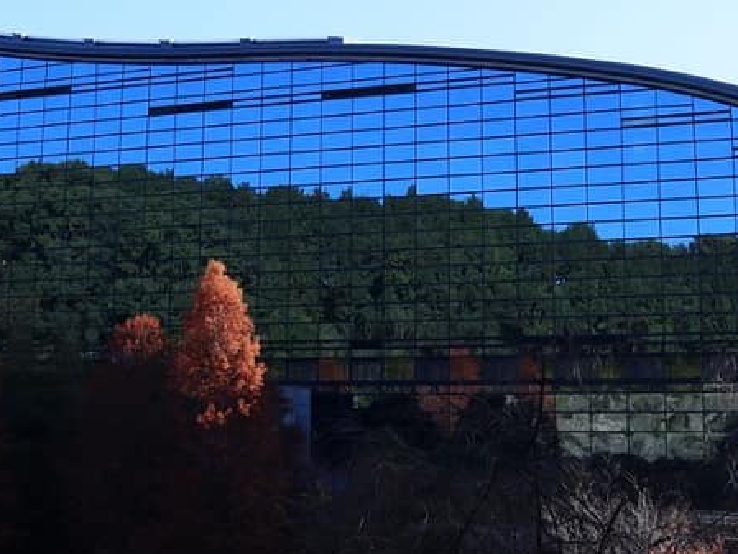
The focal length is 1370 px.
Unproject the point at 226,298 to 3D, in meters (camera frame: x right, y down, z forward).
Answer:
(-3.81, 0.57, 36.30)

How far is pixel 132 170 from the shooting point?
54231mm

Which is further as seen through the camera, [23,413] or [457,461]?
[23,413]

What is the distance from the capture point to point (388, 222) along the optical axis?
50809 millimetres

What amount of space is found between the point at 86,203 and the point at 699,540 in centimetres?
4287

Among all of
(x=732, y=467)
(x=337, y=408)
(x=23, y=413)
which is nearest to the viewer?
(x=732, y=467)

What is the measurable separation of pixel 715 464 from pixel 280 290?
2660 centimetres

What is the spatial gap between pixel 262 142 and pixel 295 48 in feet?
12.7

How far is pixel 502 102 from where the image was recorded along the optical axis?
50.4 meters

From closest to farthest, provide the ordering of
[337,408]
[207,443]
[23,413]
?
[207,443] < [23,413] < [337,408]

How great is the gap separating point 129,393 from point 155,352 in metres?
1.97

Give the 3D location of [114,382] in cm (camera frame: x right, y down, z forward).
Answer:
(-688, 285, 3658)

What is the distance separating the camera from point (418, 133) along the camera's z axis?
51123mm

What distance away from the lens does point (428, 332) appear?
1940 inches

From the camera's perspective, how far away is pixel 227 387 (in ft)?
114

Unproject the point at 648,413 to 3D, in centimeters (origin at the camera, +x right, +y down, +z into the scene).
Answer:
(879, 430, 4473)

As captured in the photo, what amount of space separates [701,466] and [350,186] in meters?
21.5

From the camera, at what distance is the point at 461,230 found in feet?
164

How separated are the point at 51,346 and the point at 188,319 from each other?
17.3 m

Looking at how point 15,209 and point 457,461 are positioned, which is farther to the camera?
point 15,209

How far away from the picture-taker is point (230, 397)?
3471cm

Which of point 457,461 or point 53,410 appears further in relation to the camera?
point 53,410

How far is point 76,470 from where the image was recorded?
36.1 m
